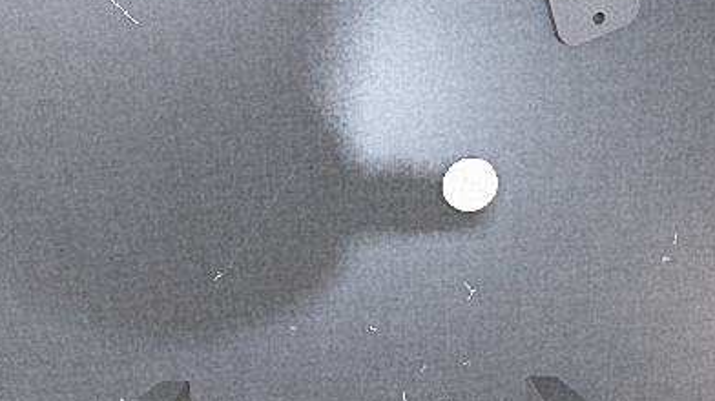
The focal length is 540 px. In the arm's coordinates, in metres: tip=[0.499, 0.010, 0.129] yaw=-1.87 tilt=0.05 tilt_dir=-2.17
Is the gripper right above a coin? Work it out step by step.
Coin: at (469, 185)
Where the gripper would land: (342, 229)
Offset right in the picture ~ 0.046 m
Offset up in the picture ~ 0.015 m
Picture right, in the arm's axes = (cos(yaw), sin(yaw)) = (cos(-1.87), sin(-1.87)) = (-0.295, -0.956)
Picture up, in the arm's axes = (-sin(yaw), cos(yaw)) = (0.956, -0.295)
Move = offset right * picture right + offset up * picture up = 0.046 * (-0.295, -0.956) + 0.015 * (0.956, -0.295) = (0.001, -0.048) m
New position = tip + move = (0.499, 0.010) + (0.001, -0.048) = (0.500, -0.038) m
Distance to move = sqrt(0.001**2 + (-0.048)**2) = 0.048 m
Lined up (within 0.02 m)? 0.048 >= 0.02, so no
